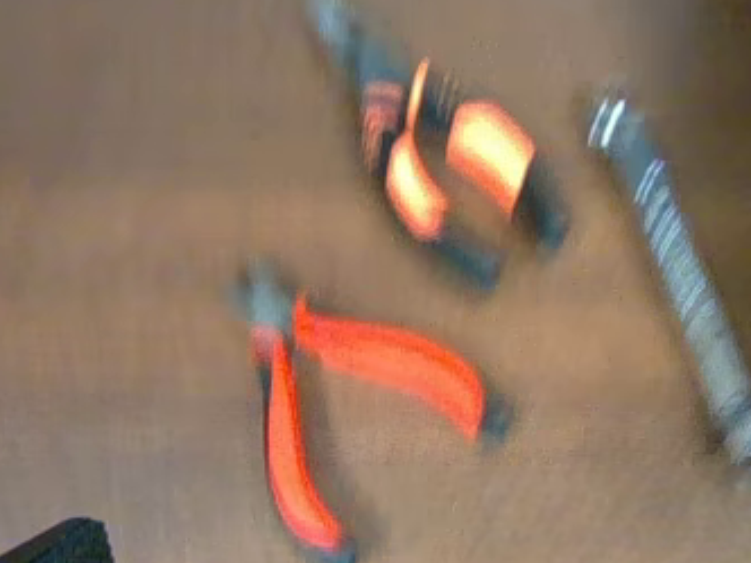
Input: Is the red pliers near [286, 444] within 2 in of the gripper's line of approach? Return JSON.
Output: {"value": false}
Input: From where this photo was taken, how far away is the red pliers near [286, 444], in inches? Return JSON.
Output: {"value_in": 9.0}
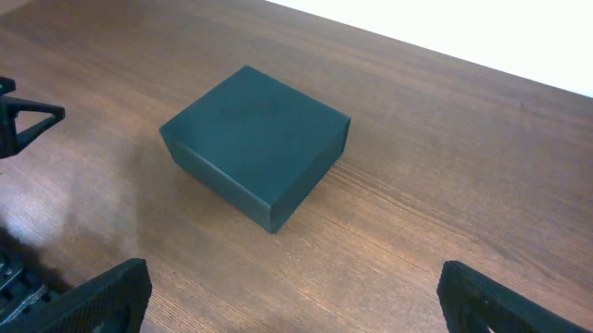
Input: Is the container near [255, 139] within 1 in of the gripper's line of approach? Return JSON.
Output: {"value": false}
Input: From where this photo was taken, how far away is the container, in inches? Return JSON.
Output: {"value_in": 16.1}
